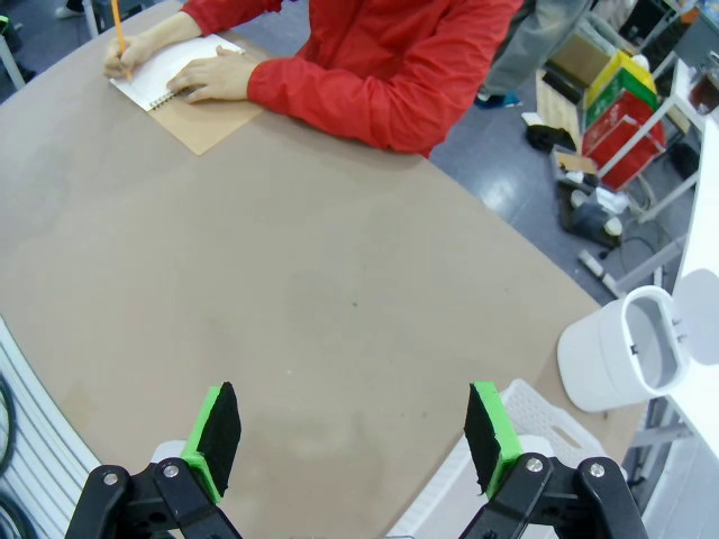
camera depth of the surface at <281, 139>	56.1 cm
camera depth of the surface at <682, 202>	214.0 cm
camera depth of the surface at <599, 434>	47.4 cm
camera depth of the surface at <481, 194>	174.7 cm
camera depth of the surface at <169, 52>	60.1 cm
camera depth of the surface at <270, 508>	37.9 cm
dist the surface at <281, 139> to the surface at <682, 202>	283.0 cm
